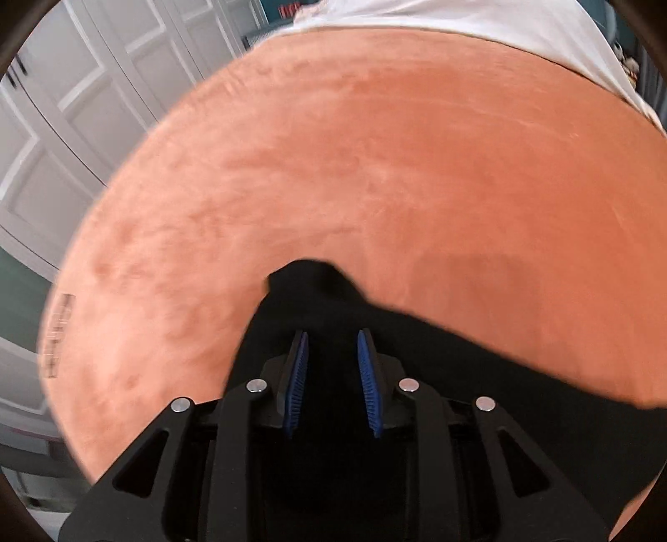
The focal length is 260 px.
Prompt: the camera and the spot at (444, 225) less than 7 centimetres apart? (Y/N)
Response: N

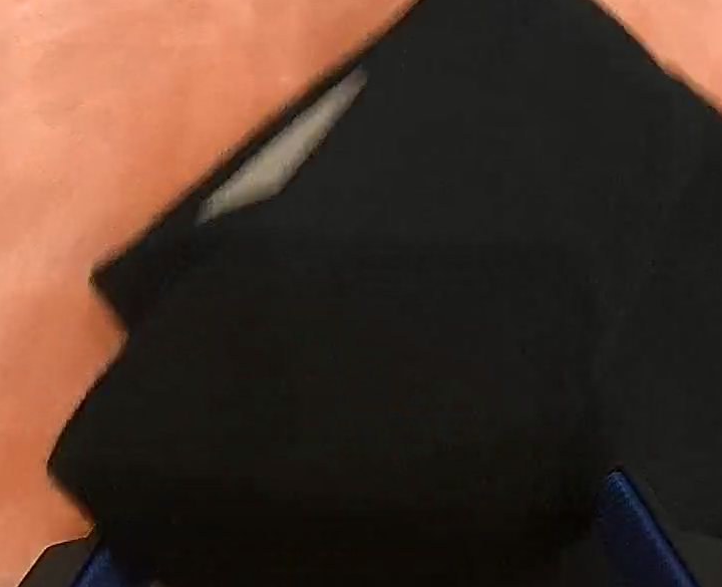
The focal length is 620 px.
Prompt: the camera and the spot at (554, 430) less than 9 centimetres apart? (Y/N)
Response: N

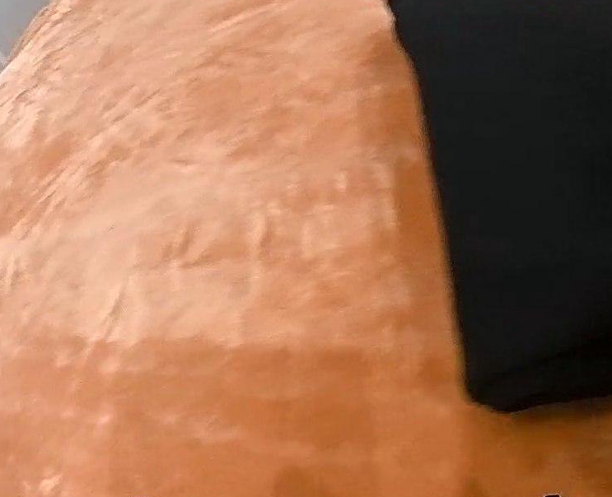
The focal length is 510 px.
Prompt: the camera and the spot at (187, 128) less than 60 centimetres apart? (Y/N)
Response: Y

